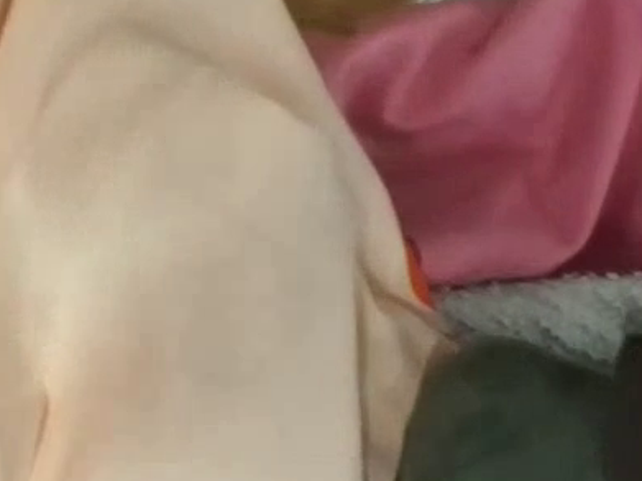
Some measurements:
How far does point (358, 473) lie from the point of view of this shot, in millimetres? 250 millimetres
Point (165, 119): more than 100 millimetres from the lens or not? yes
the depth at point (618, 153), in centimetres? 27.0 centimetres
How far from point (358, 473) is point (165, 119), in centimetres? 8.1 centimetres
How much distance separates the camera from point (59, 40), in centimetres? 23.1 centimetres
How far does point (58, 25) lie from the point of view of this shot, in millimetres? 231 millimetres
